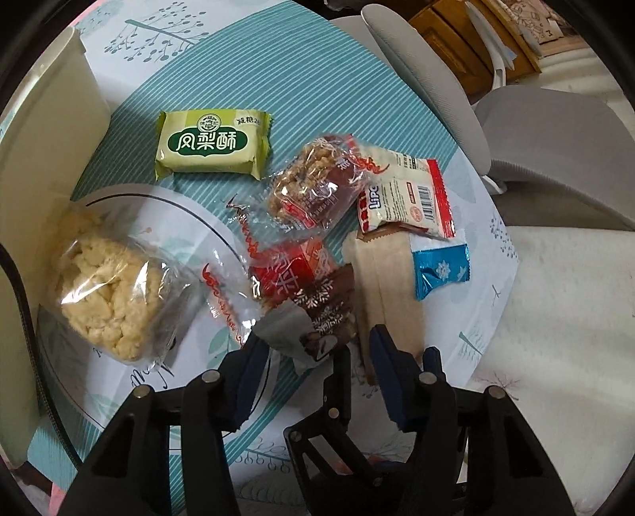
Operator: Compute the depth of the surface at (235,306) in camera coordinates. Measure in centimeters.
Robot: It's about 14 cm away.
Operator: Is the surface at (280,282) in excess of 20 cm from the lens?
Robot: No.
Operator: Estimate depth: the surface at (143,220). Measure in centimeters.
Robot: The surface at (143,220) sits about 12 cm away.
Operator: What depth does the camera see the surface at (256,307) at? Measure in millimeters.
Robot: I'd estimate 149 mm.
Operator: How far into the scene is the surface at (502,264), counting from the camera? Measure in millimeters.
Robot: 248 mm or so.
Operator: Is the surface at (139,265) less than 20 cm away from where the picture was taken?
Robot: Yes.
